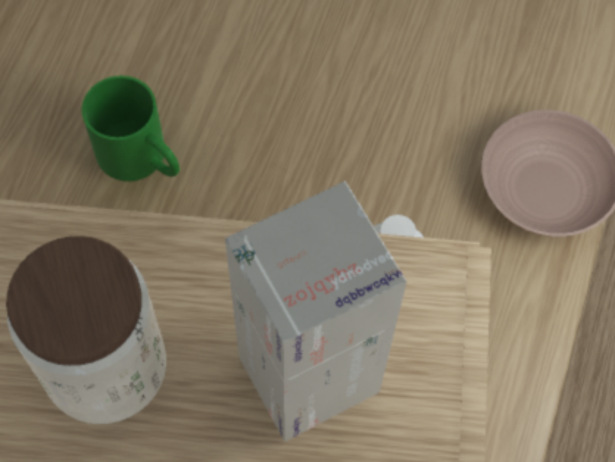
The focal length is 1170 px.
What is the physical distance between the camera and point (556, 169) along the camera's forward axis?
119.5 cm

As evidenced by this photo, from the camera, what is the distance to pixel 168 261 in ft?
2.763

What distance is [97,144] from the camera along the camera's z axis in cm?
113.2

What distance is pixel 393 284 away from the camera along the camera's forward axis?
61.7 centimetres

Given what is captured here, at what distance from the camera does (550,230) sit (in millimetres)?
1152

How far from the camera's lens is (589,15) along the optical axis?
4.196 ft

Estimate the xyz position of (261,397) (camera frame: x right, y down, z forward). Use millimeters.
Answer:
(-32, 114, 799)

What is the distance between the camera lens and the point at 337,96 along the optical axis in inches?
48.49

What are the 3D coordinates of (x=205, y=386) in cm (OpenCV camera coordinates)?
(-7.0, 10.7, 80.4)

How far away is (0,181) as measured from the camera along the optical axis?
1184 millimetres

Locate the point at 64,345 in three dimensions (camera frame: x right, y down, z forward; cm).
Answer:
(-14.0, 6.6, 67.4)

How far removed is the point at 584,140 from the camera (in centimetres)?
118.6
